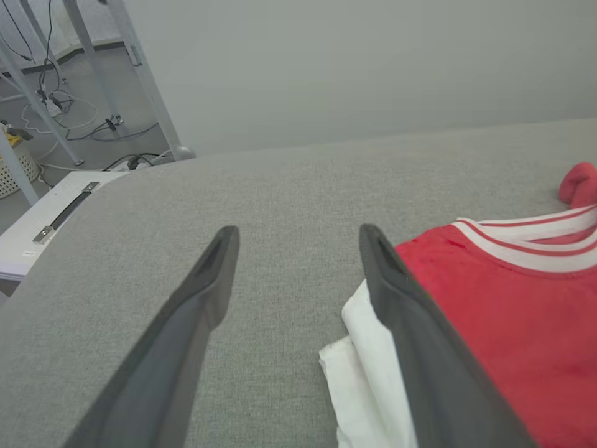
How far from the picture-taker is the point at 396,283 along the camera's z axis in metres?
0.079

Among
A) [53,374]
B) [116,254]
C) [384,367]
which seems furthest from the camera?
[116,254]

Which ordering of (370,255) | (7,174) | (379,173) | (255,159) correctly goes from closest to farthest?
(370,255) < (379,173) < (255,159) < (7,174)

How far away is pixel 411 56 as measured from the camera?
52.6 centimetres

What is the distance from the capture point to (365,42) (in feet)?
1.669

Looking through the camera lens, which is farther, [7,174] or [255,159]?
[7,174]

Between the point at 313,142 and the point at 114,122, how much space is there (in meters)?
1.196

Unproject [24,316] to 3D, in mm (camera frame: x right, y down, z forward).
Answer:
(-248, 84, 260)

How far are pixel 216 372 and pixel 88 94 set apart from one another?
2.163 meters

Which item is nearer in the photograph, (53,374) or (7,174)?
(53,374)

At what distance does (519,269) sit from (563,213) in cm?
7.9

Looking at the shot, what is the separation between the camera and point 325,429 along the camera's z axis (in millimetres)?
175

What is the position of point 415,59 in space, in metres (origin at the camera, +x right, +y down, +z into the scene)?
(0.207, -0.291, 0.528)

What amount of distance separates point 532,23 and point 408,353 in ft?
2.153

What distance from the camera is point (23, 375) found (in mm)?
217

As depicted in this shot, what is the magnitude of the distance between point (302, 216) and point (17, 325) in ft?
0.900

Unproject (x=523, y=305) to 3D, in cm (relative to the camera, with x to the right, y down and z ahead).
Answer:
(14.5, 5.2, 19.8)

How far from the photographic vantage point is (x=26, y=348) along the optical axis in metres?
0.234

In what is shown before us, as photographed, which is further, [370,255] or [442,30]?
[442,30]

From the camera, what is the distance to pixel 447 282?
21.8 centimetres

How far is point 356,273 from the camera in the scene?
0.789 feet

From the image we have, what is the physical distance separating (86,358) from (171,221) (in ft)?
0.464

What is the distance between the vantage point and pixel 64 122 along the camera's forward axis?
1479 mm
